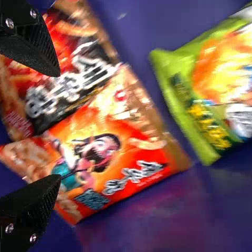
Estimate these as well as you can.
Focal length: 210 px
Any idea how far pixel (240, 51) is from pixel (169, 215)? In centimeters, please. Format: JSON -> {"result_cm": 19.8}
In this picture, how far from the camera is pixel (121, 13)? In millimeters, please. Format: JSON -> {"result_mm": 302}
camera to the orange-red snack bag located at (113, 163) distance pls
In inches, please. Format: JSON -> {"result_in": 11.1}
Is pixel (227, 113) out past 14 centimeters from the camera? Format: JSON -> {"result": true}
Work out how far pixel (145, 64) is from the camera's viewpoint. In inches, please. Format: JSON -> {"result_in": 12.0}
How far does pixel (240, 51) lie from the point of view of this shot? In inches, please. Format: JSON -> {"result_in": 8.9}
